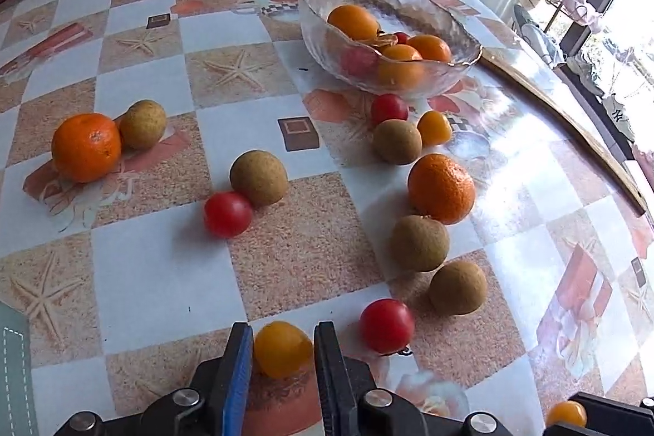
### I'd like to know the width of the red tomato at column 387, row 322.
2.2 centimetres

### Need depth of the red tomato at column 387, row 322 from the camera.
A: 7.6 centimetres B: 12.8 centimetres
B

